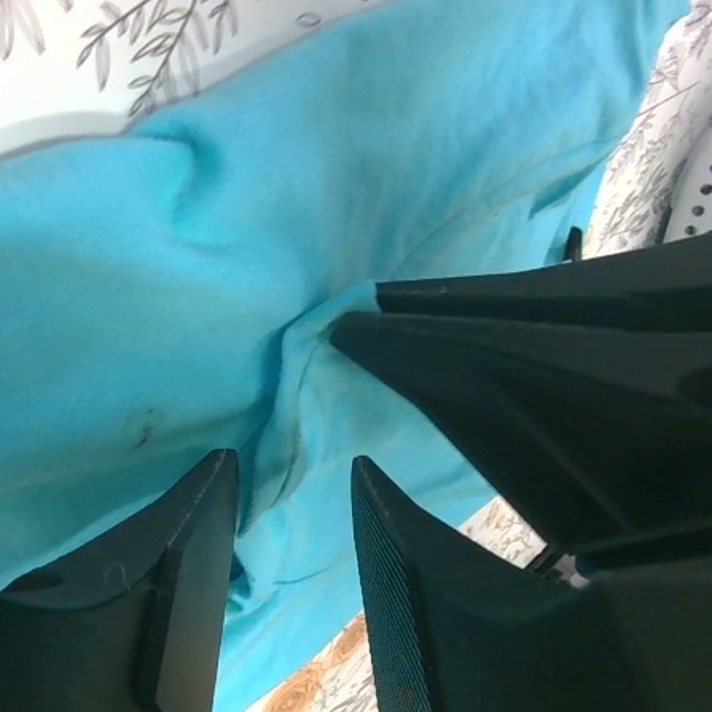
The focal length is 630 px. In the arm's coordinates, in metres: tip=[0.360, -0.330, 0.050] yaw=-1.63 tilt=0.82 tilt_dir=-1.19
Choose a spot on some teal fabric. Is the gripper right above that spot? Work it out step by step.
Teal fabric: at (37, 330)
Going straight down, the gripper lands at: (240, 431)
Offset right in the image ≈ -0.044 m
Offset up in the image ≈ 0.043 m
Image right, in the arm's axes = (cos(yaw), sin(yaw)) = (cos(-1.63), sin(-1.63)) = (-0.059, -0.998)
Image up, in the arm's axes = (-sin(yaw), cos(yaw)) = (0.998, -0.059)
Move = offset right * image right + offset up * image up = -0.044 * (-0.059, -0.998) + 0.043 * (0.998, -0.059) = (0.046, 0.041) m
Goal = tip + move = (0.360, -0.330) + (0.046, 0.041) = (0.406, -0.289) m
Distance to move = sqrt(0.046^2 + 0.041^2) = 0.062 m
Lined up (within 0.02 m)? 0.062 >= 0.02, so no
